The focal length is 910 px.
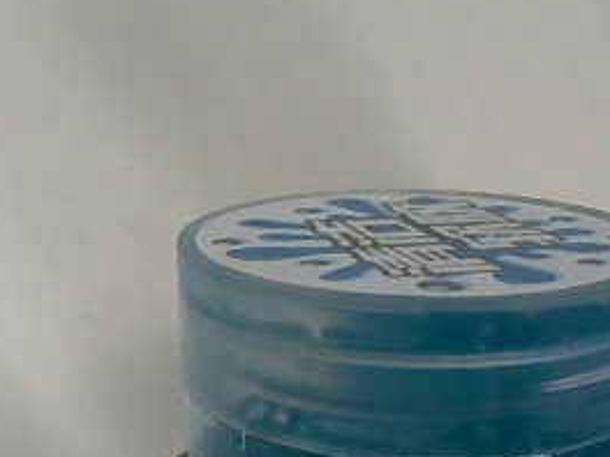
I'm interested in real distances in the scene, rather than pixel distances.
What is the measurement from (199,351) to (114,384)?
0.171m

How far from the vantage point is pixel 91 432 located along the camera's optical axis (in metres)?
0.267

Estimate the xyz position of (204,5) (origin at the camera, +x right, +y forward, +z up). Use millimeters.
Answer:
(-29, 301, 67)

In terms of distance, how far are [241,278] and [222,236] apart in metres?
0.018

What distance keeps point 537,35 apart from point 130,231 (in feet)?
0.526

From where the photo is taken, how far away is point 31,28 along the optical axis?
0.286m

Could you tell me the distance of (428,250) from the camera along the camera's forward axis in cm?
11.1

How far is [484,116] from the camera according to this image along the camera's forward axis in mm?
320

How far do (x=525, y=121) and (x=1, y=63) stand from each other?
6.60 inches

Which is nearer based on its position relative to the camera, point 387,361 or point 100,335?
point 387,361

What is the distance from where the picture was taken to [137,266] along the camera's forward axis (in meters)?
0.280

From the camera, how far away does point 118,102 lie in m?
0.288

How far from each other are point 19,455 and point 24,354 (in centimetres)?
2.8

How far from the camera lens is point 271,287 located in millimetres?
97

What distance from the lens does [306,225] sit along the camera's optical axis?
124 millimetres

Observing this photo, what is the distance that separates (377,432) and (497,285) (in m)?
0.020

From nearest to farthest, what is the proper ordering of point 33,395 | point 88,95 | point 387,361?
point 387,361
point 33,395
point 88,95

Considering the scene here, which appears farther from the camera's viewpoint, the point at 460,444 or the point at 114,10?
the point at 114,10

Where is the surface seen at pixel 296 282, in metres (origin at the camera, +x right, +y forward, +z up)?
(-0.001, 0.097, -0.006)

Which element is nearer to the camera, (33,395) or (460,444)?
(460,444)

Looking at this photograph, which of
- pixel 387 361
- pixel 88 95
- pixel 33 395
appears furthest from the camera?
pixel 88 95

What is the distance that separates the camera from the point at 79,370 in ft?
0.887

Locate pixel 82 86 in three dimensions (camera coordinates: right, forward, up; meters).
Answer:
(-0.063, 0.287, 0.040)
